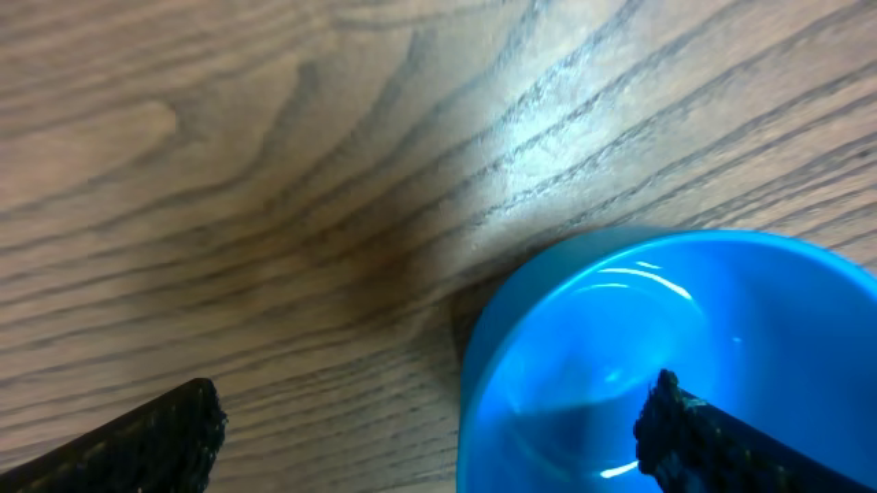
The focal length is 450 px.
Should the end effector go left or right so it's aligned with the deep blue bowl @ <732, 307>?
Right
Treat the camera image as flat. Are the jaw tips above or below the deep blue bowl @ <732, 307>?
Below
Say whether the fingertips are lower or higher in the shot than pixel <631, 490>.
Higher
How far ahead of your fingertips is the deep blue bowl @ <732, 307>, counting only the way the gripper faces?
0.024 metres
